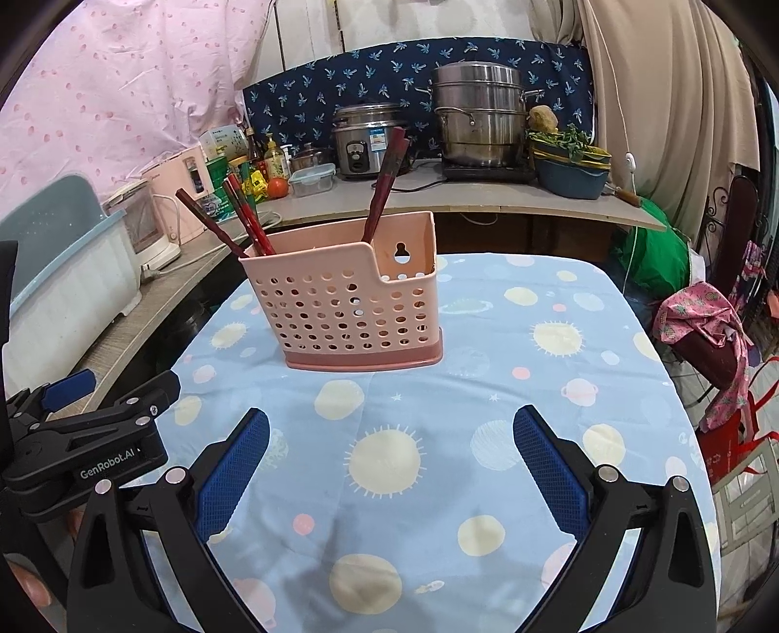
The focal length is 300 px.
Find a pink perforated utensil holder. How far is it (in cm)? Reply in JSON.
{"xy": [351, 302], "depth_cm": 27.6}
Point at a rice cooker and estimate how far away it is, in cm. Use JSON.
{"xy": [365, 141], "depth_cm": 80.8}
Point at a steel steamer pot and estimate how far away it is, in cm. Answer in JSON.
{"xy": [477, 122], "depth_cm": 65.6}
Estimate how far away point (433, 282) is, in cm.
26.4
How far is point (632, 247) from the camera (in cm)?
69.2
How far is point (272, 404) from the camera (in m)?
0.306
